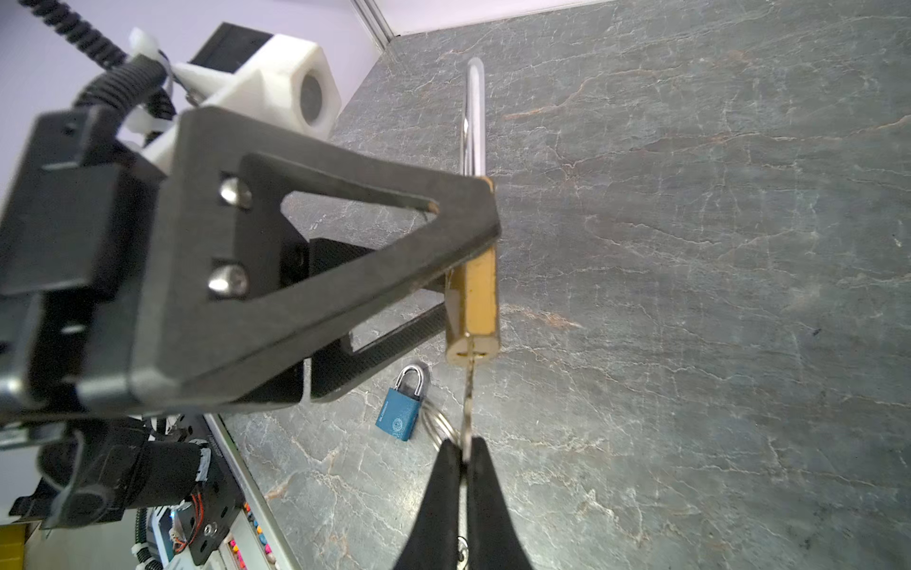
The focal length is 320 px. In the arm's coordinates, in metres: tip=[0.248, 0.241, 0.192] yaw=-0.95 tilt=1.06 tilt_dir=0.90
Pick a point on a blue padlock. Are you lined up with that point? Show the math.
Blue padlock: at (396, 420)
Where the gripper would land if it went straight down: (567, 466)
Offset right in the picture ~ -0.144 m
Offset up in the picture ~ 0.037 m
Picture right, in the arm's axes = (cos(yaw), sin(yaw)) = (cos(-0.95), sin(-0.95)) = (0.582, -0.813)
Picture up, in the arm's axes = (-sin(yaw), cos(yaw)) = (0.813, 0.582)
Move = offset right * picture right + offset up * picture up = -0.144 * (0.582, -0.813) + 0.037 * (0.813, 0.582) = (-0.054, 0.139) m
Goal = tip + move = (0.248, 0.241) + (-0.054, 0.139) = (0.194, 0.380) m
Length of the move = sqrt((-0.054)**2 + 0.139**2) = 0.149 m
Lined up (within 0.02 m)? 0.149 >= 0.02, so no
